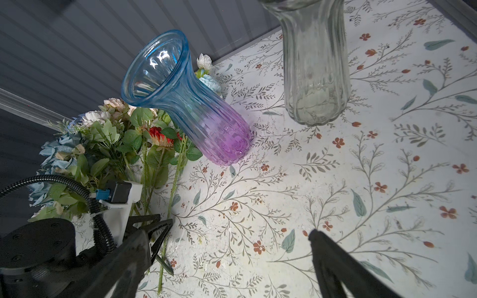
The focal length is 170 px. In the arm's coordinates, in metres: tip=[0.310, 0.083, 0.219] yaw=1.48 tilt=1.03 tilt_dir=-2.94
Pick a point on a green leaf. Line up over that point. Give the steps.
Green leaf: pixel (289, 241)
Where the gripper would land: (287, 240)
Error right in the image ~ 0.002 m
Error up in the image ~ -0.002 m
Image right, in the arm's axes = (cos(yaw), sin(yaw)) = (cos(1.48), sin(1.48)) = (0.091, 0.996)
Image up, in the arm's axes = (-sin(yaw), cos(yaw)) = (-0.996, 0.091)
Move = error right * image right + error up * image up = 0.002 * (0.091, 0.996) + (-0.002) * (-0.996, 0.091) = (0.002, 0.002) m
Goal = tip + move = (0.310, 0.083) + (0.002, 0.002) = (0.312, 0.085) m
Distance to move = sqrt(0.002**2 + 0.002**2) = 0.003 m
Lined up before the move (within 0.02 m)? 0.003 < 0.02, so yes
